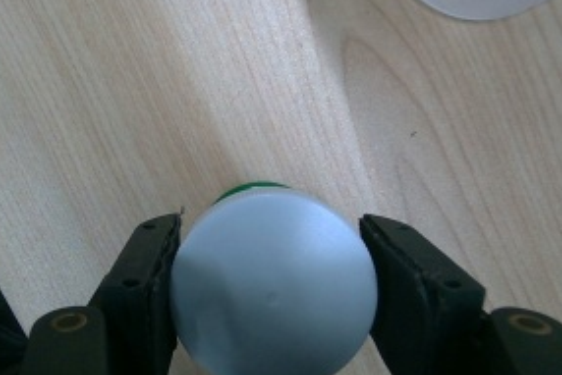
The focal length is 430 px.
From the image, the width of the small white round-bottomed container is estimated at 3.8 cm.
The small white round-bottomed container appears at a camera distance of 7.8 cm.
